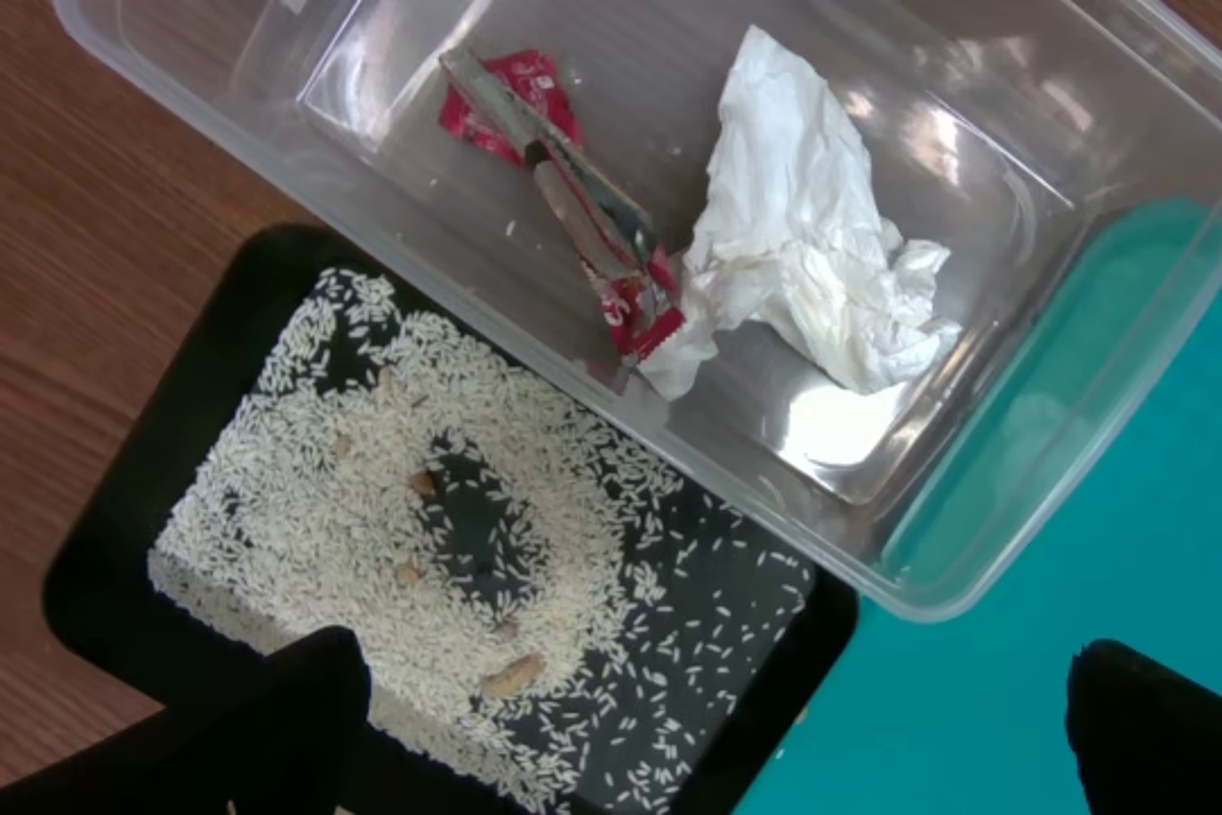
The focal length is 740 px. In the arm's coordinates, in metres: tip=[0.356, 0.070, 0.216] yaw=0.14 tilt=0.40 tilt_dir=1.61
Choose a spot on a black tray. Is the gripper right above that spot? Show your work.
Black tray: at (118, 623)
Where the gripper would land: (699, 460)
Error right in the image ≈ -0.237 m
Error up in the image ≈ -0.067 m
Image right, in the arm's axes = (cos(yaw), sin(yaw)) = (cos(0.14), sin(0.14)) = (0.990, 0.140)
Image up, in the arm's axes = (-sin(yaw), cos(yaw)) = (-0.140, 0.990)
Move = error right × image right + error up × image up = -0.237 × (0.990, 0.140) + (-0.067) × (-0.140, 0.990) = (-0.225, -0.100) m
New position = tip + move = (0.356, 0.070) + (-0.225, -0.100) = (0.131, -0.030) m
Distance to move = √((-0.225)² + (-0.100)²) = 0.246 m
Lined up (within 0.02 m)? 0.246 ≥ 0.02, so no
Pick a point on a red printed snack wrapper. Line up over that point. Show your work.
Red printed snack wrapper: at (526, 69)
Where the gripper would land: (699, 460)
Error right in the image ≈ -0.067 m
Error up in the image ≈ 0.154 m
Image right, in the arm's axes = (cos(yaw), sin(yaw)) = (cos(0.14), sin(0.14)) = (0.990, 0.140)
Image up, in the arm's axes = (-sin(yaw), cos(yaw)) = (-0.140, 0.990)
Move = error right × image right + error up × image up = -0.067 × (0.990, 0.140) + 0.154 × (-0.140, 0.990) = (-0.088, 0.143) m
New position = tip + move = (0.356, 0.070) + (-0.088, 0.143) = (0.268, 0.213) m
Distance to move = √((-0.088)² + 0.143²) = 0.168 m
Lined up before moving (within 0.02 m)? 0.168 ≥ 0.02, so no
